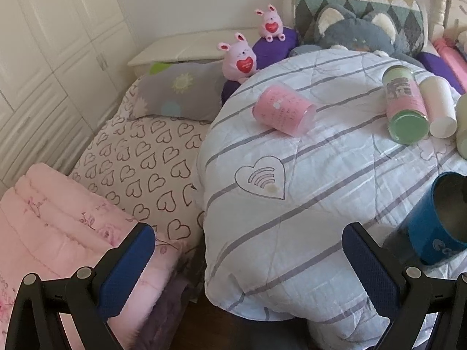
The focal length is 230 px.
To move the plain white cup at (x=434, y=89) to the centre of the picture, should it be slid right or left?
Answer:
Left.
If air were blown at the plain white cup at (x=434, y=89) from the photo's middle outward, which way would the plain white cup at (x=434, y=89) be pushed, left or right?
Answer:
Right.
